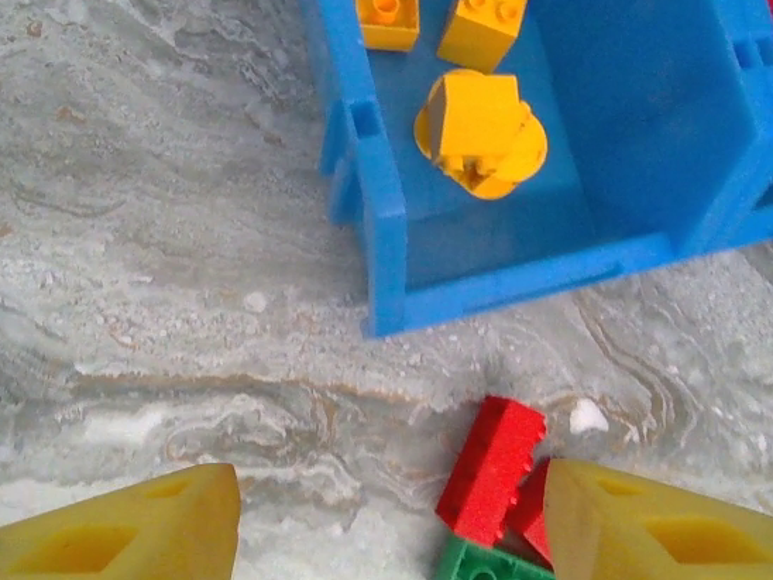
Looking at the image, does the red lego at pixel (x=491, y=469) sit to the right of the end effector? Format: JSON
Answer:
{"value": true}
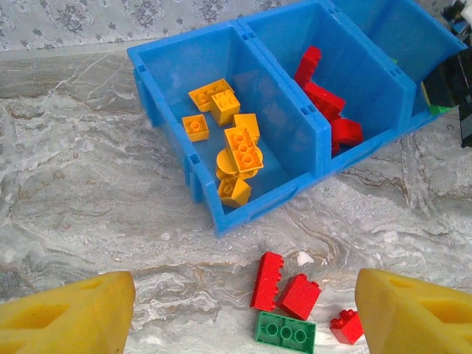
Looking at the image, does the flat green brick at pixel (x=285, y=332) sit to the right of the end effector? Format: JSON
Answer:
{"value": true}
